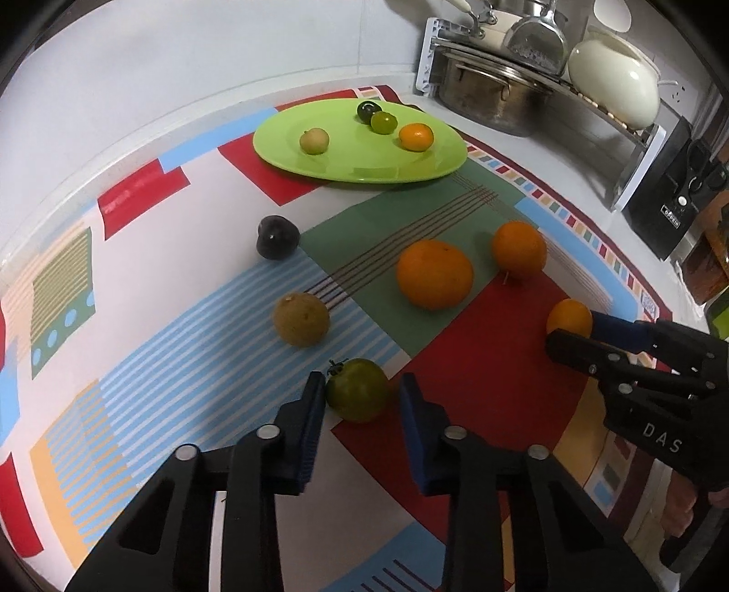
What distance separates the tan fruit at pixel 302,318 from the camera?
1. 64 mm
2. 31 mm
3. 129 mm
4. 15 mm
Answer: 3. 129 mm
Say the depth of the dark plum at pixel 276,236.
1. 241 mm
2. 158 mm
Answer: 2. 158 mm
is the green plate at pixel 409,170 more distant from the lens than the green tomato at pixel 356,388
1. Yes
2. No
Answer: 1. Yes
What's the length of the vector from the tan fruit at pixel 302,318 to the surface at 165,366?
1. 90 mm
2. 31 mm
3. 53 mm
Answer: 1. 90 mm
